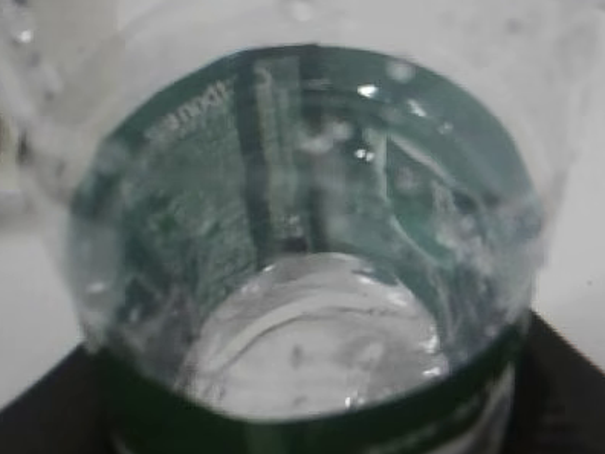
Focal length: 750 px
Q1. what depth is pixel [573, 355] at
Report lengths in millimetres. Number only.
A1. 90

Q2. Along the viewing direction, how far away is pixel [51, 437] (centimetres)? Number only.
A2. 7.8

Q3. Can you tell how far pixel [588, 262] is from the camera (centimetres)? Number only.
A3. 24.8

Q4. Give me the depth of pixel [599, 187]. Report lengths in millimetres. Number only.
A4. 279

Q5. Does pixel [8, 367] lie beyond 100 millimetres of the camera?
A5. Yep

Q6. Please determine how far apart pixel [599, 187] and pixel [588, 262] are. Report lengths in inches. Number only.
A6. 1.7

